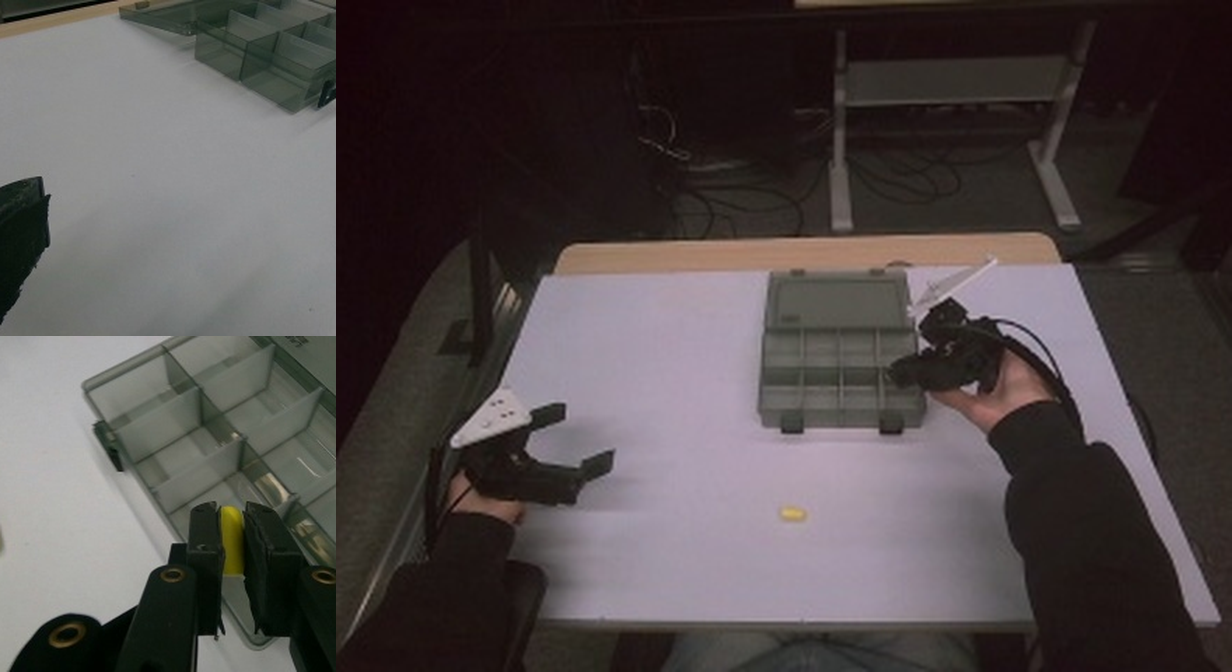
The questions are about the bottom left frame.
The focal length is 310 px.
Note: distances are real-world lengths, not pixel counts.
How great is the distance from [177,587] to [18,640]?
0.576ft

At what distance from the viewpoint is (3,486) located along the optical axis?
24.5 cm

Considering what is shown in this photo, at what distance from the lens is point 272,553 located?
0.071 m

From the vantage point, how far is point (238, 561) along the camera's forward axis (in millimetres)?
93

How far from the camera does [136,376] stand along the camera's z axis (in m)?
0.227

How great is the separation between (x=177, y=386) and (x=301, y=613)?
21.0cm

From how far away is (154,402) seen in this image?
9.83 inches

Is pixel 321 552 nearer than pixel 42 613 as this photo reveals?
Yes

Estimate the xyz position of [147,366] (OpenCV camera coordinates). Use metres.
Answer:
(-0.014, -0.101, 0.226)

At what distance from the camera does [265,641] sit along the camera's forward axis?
13.7 cm

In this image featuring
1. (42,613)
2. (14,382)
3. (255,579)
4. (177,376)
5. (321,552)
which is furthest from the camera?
(14,382)

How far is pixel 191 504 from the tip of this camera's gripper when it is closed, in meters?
0.101

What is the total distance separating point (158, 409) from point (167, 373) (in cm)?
6.0

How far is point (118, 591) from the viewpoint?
0.650ft

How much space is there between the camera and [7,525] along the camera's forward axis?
0.231 m

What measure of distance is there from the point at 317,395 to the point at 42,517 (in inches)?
8.05

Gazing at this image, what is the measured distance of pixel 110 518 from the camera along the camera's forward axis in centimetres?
21.9

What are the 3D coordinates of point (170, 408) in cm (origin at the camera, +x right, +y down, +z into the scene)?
(0.2, -6.3, 20.0)

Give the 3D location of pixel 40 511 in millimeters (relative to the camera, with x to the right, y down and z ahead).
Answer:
(-92, 6, 231)

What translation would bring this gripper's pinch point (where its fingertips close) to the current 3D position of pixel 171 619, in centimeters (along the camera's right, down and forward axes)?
(-2.0, 1.5, -5.5)

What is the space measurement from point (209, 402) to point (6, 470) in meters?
0.166

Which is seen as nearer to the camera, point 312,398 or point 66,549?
point 312,398

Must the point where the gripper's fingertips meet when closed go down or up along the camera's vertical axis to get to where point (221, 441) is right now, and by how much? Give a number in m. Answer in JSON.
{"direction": "up", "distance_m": 0.051}

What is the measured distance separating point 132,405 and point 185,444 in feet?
0.185

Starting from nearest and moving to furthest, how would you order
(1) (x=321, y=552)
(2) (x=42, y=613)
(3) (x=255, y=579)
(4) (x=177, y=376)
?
(3) (x=255, y=579) < (1) (x=321, y=552) < (2) (x=42, y=613) < (4) (x=177, y=376)

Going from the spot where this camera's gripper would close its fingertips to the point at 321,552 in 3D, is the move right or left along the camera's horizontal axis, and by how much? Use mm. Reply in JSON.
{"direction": "right", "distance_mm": 66}
